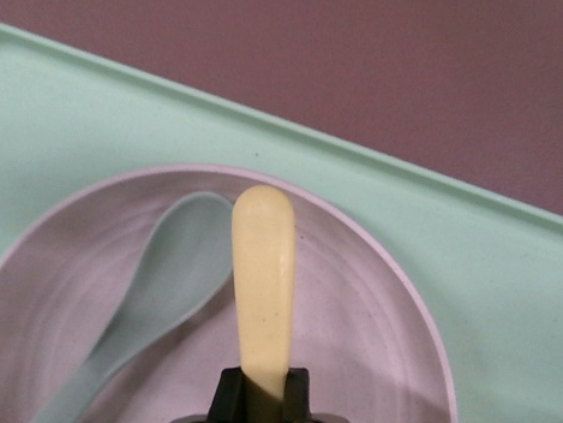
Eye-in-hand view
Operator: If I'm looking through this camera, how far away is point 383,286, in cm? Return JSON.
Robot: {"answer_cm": 18.1}
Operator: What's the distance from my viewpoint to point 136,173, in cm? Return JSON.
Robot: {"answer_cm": 18.1}
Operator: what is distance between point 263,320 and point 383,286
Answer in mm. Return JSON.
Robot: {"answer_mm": 64}
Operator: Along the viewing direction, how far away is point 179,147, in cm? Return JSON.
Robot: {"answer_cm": 20.8}
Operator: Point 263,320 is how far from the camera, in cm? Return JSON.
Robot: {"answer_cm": 13.6}
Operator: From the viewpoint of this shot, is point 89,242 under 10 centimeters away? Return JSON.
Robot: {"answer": false}
